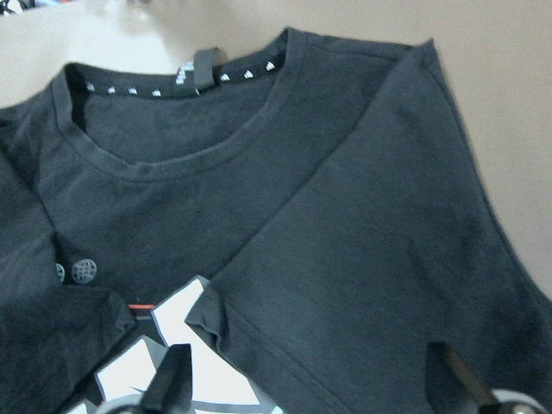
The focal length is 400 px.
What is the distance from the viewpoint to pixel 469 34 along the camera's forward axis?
322 millimetres

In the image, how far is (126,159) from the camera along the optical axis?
1.045 ft

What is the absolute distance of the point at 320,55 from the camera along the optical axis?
12.80 inches

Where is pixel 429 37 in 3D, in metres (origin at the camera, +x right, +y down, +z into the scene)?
(0.127, -0.139, 0.328)

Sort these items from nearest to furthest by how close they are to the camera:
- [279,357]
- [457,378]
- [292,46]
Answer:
1. [457,378]
2. [279,357]
3. [292,46]

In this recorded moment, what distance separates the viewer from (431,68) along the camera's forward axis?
0.989ft

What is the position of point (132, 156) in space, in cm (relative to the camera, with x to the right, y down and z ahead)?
(-11.4, -4.0, 31.9)

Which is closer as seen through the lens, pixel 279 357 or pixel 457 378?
pixel 457 378

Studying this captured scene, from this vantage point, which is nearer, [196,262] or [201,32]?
[196,262]

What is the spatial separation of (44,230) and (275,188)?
0.18 m

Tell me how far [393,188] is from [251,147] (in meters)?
0.11

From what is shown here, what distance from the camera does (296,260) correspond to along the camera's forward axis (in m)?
0.26

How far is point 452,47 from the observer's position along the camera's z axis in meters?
0.32

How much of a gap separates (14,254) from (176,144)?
142 mm

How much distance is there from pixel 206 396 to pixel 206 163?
16.0cm

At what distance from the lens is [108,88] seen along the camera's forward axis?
36.8 cm

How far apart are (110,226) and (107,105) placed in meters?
0.12

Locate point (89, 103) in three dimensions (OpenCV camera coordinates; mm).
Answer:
(-168, -93, 361)

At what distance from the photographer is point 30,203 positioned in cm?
31.1

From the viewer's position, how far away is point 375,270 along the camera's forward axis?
251mm

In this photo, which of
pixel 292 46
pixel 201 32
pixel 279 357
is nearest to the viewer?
pixel 279 357

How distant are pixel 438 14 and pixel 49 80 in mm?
374
